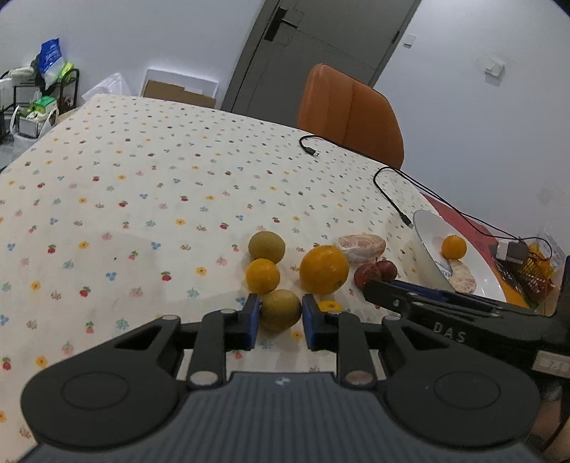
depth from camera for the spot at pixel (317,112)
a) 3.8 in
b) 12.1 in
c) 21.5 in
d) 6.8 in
c
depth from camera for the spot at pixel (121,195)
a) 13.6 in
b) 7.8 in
b
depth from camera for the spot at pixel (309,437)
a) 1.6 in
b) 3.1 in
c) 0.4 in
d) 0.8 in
a
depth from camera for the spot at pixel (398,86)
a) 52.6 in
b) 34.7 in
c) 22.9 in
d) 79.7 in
a
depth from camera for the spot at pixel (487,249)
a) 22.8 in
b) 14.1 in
a
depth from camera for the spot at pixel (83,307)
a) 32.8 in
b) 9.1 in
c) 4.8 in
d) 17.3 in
c
